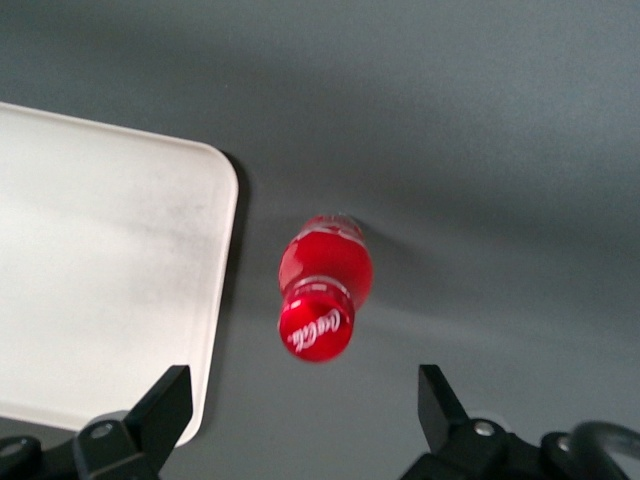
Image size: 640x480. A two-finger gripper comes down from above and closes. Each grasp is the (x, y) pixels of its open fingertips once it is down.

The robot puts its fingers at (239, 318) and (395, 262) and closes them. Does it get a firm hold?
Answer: Yes

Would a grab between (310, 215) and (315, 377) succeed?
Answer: Yes

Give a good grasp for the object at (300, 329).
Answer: [[260, 292], [378, 306]]

